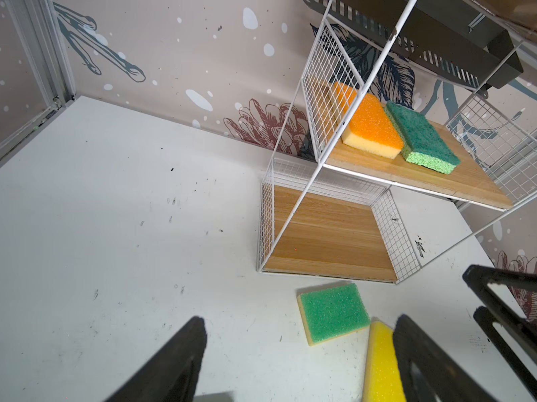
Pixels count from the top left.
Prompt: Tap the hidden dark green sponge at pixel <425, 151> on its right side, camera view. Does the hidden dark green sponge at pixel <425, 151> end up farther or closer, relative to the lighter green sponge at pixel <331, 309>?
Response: Closer

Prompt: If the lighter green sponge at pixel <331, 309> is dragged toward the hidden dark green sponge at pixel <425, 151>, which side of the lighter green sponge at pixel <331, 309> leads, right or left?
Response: Right

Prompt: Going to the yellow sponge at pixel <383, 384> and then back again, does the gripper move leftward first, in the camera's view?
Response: No

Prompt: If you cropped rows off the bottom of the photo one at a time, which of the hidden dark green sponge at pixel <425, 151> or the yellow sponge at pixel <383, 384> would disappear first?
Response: The yellow sponge

